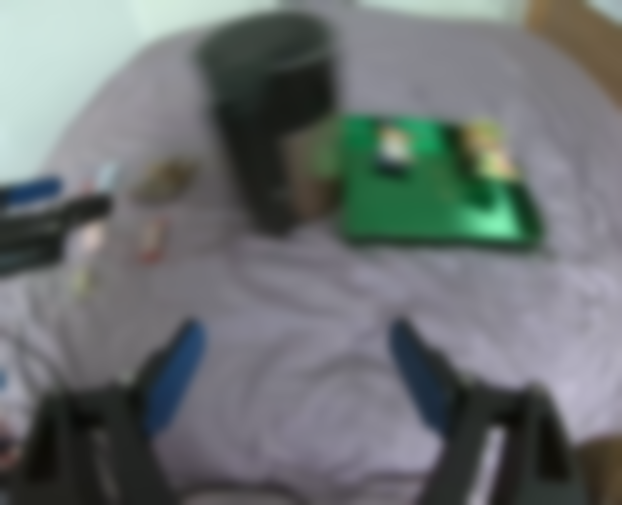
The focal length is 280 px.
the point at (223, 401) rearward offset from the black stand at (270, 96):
0.05m
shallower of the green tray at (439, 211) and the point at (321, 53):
the point at (321, 53)
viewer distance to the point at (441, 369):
0.07m
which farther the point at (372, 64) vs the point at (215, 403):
the point at (372, 64)
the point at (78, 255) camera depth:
0.30m
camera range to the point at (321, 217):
0.34m
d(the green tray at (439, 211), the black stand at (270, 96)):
0.27m
